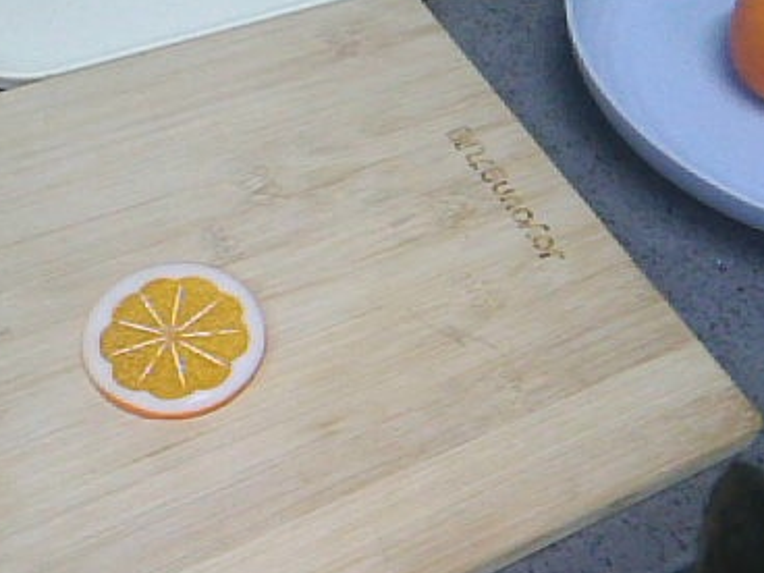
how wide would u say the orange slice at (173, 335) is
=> 5.6 centimeters
